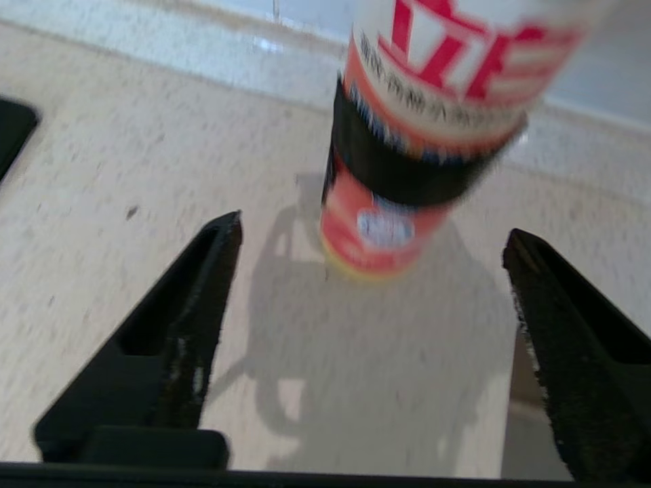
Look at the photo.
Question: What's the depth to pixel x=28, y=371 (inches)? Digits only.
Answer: 7.6

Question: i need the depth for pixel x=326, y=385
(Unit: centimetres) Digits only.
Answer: 20.7

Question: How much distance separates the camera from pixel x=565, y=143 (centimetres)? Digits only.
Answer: 26.6

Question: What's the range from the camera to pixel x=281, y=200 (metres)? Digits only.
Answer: 0.244

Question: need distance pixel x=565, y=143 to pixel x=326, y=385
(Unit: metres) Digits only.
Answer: 0.203

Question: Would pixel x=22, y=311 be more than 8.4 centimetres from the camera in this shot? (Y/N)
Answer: Y

